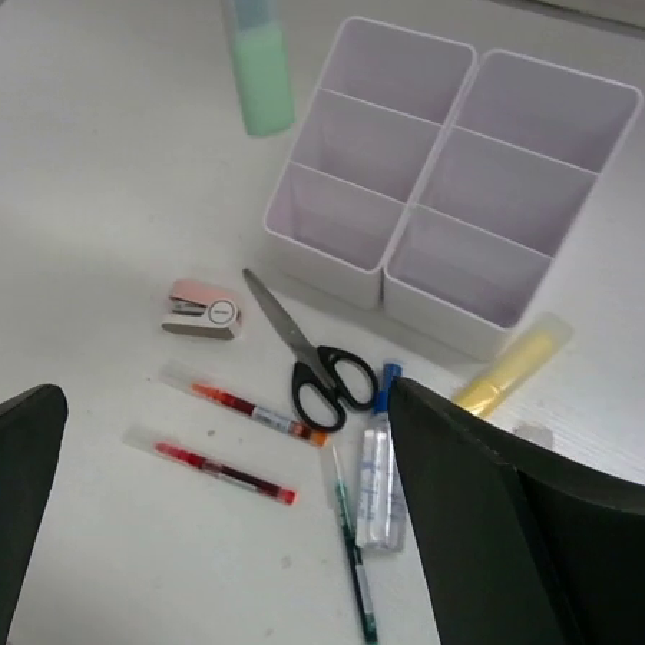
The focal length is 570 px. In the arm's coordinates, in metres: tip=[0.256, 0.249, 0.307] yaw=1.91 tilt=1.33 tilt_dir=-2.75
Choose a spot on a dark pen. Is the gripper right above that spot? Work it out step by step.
Dark pen: pixel (356, 562)
Spot straight below the gripper: (318, 520)
Gap right in the image ≈ 0.024 m
Gap up in the image ≈ -0.029 m
Image right, in the arm's axes = (cos(yaw), sin(yaw)) = (cos(1.91), sin(1.91)) = (-0.333, 0.943)
Image up, in the arm's axes = (-sin(yaw), cos(yaw)) = (-0.943, -0.333)
Move = gap right × image right + gap up × image up = 0.024 × (-0.333, 0.943) + (-0.029) × (-0.943, -0.333) = (0.019, 0.032) m
New position = tip + move = (0.256, 0.249) + (0.019, 0.032) = (0.275, 0.281) m
Distance to move = √(0.019² + 0.032²) = 0.037 m
Lined up (within 0.02 m)? 0.037 ≥ 0.02, so no
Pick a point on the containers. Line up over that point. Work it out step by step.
Containers: pixel (529, 297)
Spot straight below the gripper: (318, 520)
Gap right in the image ≈ 0.149 m
Gap up in the image ≈ 0.122 m
Image right, in the arm's axes = (cos(yaw), sin(yaw)) = (cos(1.91), sin(1.91)) = (-0.333, 0.943)
Image up, in the arm's axes = (-sin(yaw), cos(yaw)) = (-0.943, -0.333)
Move = gap right × image right + gap up × image up = 0.149 × (-0.333, 0.943) + 0.122 × (-0.943, -0.333) = (-0.165, 0.100) m
New position = tip + move = (0.256, 0.249) + (-0.165, 0.100) = (0.091, 0.349) m
Distance to move = √((-0.165)² + 0.100²) = 0.193 m
Lined up before the move (within 0.02 m)? 0.193 ≥ 0.02, so no
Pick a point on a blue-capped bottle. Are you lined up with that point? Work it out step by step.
Blue-capped bottle: pixel (379, 469)
Spot straight below the gripper: (318, 520)
Gap right in the image ≈ 0.045 m
Gap up in the image ≈ 0.031 m
Image right, in the arm's axes = (cos(yaw), sin(yaw)) = (cos(1.91), sin(1.91)) = (-0.333, 0.943)
Image up, in the arm's axes = (-sin(yaw), cos(yaw)) = (-0.943, -0.333)
Move = gap right × image right + gap up × image up = 0.045 × (-0.333, 0.943) + 0.031 × (-0.943, -0.333) = (-0.044, 0.032) m
New position = tip + move = (0.256, 0.249) + (-0.044, 0.032) = (0.212, 0.281) m
Distance to move = √((-0.044)² + 0.032²) = 0.054 m
Lined up (within 0.02 m)? 0.054 ≥ 0.02, so no
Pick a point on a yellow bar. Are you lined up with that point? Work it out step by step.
Yellow bar: pixel (515, 369)
Spot straight below the gripper: (318, 520)
Gap right in the image ≈ 0.148 m
Gap up in the image ≈ 0.096 m
Image right, in the arm's axes = (cos(yaw), sin(yaw)) = (cos(1.91), sin(1.91)) = (-0.333, 0.943)
Image up, in the arm's axes = (-sin(yaw), cos(yaw)) = (-0.943, -0.333)
Move = gap right × image right + gap up × image up = 0.148 × (-0.333, 0.943) + 0.096 × (-0.943, -0.333) = (-0.140, 0.108) m
New position = tip + move = (0.256, 0.249) + (-0.140, 0.108) = (0.116, 0.357) m
Distance to move = √((-0.140)² + 0.108²) = 0.177 m
Lined up (within 0.02 m)? 0.177 ≥ 0.02, so no
